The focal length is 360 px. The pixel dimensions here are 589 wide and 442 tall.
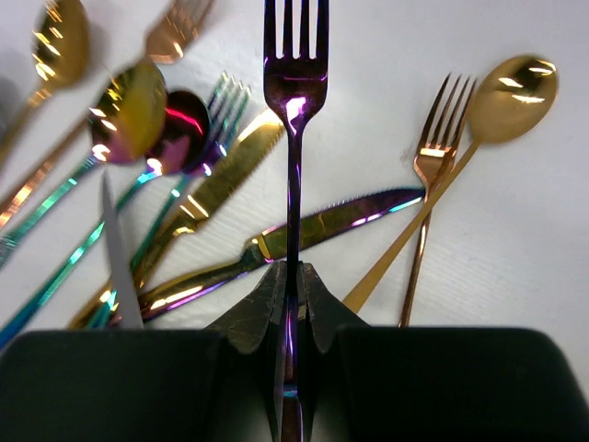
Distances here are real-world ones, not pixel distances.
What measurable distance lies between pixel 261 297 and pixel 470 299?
0.558ft

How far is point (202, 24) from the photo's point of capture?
0.213m

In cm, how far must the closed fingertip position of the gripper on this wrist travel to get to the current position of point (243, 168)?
8.9

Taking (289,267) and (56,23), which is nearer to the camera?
(289,267)

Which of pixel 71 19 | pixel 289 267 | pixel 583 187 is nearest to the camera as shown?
pixel 289 267

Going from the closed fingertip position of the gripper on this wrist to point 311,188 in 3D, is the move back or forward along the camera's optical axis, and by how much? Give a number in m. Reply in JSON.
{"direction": "forward", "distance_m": 0.069}

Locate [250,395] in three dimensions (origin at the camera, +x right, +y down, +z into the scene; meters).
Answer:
(-0.008, 0.033, 0.068)

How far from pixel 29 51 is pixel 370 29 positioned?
0.204m

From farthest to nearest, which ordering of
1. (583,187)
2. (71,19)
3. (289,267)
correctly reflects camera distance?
(583,187) → (71,19) → (289,267)

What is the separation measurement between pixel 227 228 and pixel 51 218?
109mm

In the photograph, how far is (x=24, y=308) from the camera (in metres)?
0.224

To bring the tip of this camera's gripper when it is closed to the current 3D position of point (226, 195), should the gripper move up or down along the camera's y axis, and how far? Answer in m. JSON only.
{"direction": "up", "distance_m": 0.035}

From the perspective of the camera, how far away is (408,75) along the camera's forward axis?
0.214 meters

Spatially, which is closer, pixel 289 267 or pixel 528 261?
pixel 289 267

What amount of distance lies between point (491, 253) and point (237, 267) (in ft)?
0.509

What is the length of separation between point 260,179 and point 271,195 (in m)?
0.012

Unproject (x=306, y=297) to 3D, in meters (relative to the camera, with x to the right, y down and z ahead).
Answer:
(0.004, 0.022, 0.102)

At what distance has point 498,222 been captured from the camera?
0.218 m

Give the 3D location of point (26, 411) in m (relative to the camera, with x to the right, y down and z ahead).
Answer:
(-0.022, 0.016, 0.030)

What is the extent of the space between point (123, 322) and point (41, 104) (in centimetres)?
14.1

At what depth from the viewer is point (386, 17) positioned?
0.212m

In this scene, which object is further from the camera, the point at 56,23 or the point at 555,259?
the point at 555,259

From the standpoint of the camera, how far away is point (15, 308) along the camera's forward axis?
8.82 inches

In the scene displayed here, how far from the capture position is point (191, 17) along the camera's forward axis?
211 mm

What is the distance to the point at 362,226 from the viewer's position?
8.64 inches

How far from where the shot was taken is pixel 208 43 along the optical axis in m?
0.214

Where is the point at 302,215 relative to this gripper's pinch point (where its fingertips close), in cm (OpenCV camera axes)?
(0.7, -2.3, 7.0)
